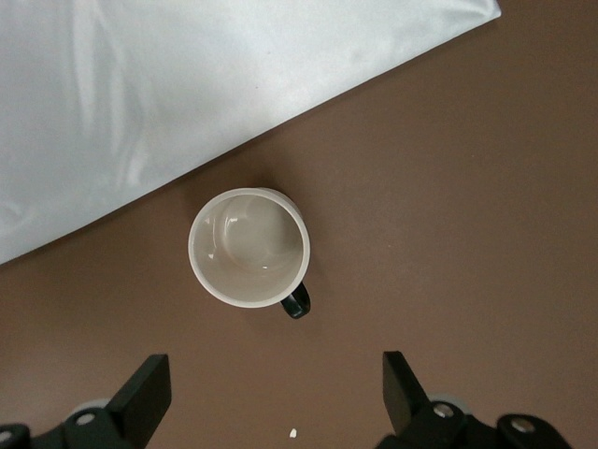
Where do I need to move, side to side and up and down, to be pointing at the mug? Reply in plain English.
4.0 centimetres to the left and 2.6 centimetres up to line up with the mug.
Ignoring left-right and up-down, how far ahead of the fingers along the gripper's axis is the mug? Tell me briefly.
It's 20.4 centimetres.
